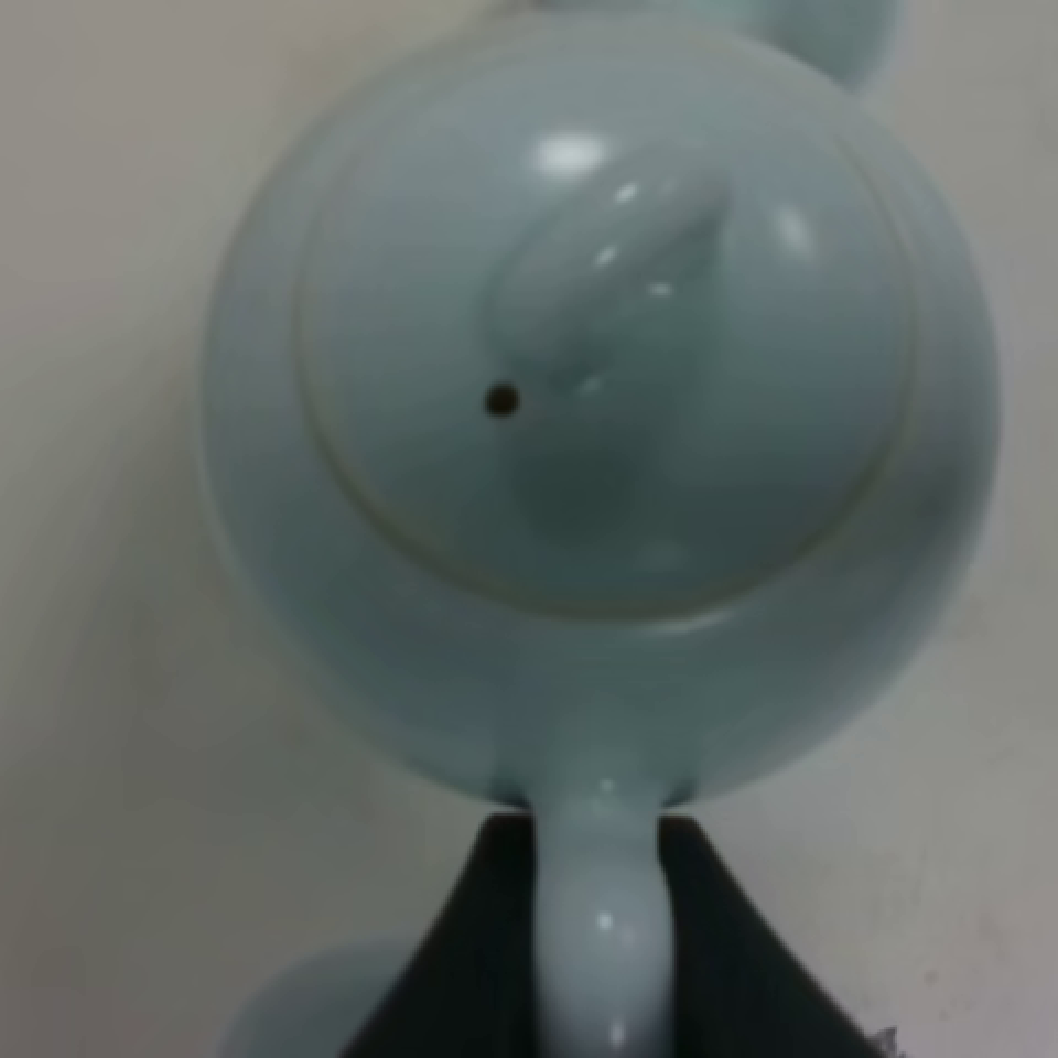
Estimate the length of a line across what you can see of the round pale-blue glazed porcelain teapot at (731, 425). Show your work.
Real size ≈ 13.8 cm
Edge pixels: (317, 698), (971, 268)
Apparent size = √((971 - 317)² + (698 - 268)²) = 783 px
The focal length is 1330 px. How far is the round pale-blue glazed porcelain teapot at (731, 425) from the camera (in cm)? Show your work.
Distance from the camera = focal length · real size / apparent size = 1330 · 13.8 / 783 = 23.4 cm
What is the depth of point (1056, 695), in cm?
21.7
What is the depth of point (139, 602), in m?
0.264
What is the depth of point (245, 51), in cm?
27.1
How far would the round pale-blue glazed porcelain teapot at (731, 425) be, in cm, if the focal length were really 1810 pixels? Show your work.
Distance from the camera = focal length · real size / apparent size = 1810 · 13.8 / 783 = 31.9 cm
